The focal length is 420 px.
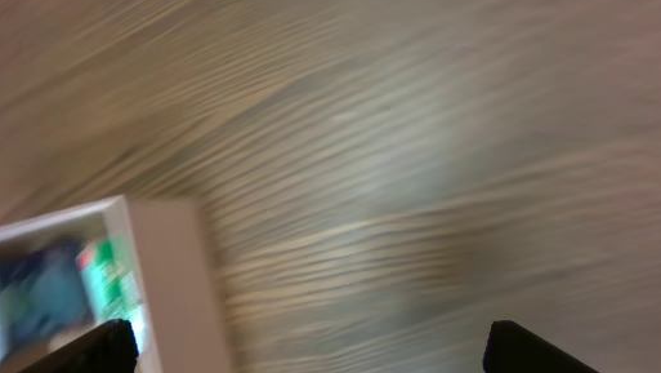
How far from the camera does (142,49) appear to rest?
35.8cm

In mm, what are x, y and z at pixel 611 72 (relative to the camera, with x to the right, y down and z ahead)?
(184, -75, 286)

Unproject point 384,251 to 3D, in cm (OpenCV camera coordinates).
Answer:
(4.0, 4.8, 31.5)

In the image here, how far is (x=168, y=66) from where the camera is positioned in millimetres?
352

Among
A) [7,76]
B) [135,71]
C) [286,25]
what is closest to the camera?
[286,25]

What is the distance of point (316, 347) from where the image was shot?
0.33 m

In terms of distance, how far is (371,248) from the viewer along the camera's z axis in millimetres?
317

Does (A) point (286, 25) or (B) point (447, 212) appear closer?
(B) point (447, 212)

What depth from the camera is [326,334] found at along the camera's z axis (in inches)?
12.72

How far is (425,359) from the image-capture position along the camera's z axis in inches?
12.14

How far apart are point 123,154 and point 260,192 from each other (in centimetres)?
13.6

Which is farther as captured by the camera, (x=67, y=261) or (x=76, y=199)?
(x=76, y=199)

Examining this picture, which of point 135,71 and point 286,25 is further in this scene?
point 135,71

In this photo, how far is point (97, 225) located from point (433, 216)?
0.852 feet

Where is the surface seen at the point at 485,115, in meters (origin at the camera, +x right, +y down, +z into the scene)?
(0.108, -0.050, 0.302)

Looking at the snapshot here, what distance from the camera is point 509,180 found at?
298 millimetres

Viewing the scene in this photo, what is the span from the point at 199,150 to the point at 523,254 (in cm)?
26.1

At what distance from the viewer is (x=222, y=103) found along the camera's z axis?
1.121 feet

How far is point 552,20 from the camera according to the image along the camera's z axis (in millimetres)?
293

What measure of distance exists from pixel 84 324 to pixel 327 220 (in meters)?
0.23

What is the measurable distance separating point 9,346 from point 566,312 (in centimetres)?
38.5

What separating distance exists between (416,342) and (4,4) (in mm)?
490

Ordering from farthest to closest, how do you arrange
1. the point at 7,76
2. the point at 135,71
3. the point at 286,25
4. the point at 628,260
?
the point at 7,76, the point at 135,71, the point at 286,25, the point at 628,260
